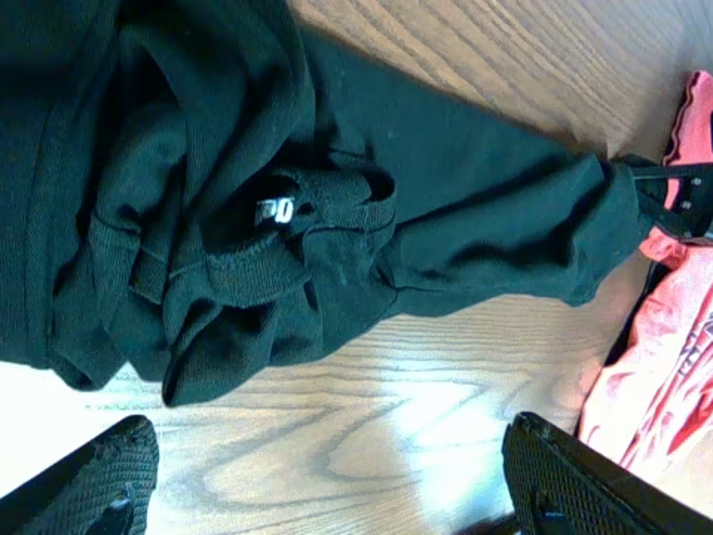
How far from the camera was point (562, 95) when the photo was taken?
0.372m

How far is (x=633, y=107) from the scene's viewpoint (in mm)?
457

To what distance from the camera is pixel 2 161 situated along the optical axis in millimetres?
148

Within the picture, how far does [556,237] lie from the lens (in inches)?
14.54

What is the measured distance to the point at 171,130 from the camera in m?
0.157

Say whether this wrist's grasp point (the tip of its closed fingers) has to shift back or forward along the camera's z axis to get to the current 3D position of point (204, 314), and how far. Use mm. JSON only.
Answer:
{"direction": "forward", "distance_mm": 82}

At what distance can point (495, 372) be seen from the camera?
1.505 feet

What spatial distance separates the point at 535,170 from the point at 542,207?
0.027 m

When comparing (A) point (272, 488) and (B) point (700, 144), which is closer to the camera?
(A) point (272, 488)

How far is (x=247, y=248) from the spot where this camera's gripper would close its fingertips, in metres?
0.094

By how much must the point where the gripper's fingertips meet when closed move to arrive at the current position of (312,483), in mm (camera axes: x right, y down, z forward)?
(-25, 117, 239)

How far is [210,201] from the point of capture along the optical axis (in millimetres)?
171

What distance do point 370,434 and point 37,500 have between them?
12.56 inches

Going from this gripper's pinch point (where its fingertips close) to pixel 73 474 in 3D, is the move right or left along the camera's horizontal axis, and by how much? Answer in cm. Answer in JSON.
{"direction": "left", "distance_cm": 3.5}

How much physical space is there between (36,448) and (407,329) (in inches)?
9.07

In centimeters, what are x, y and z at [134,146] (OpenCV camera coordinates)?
(-7.2, -3.9, 15.2)

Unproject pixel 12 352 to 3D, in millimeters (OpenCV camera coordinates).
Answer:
(-123, 31, 165)

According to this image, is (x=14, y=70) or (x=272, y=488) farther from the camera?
(x=272, y=488)

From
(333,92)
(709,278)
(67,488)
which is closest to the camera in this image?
(67,488)

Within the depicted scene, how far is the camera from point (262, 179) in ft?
0.615

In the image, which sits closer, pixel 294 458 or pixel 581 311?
pixel 294 458

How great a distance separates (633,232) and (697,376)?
20.50 inches

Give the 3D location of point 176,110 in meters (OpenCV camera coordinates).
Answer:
(-0.061, -0.052, 0.158)

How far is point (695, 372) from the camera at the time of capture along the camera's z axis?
78.9 cm

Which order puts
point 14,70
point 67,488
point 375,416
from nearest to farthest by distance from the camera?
point 67,488
point 14,70
point 375,416

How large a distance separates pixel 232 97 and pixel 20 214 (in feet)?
0.266
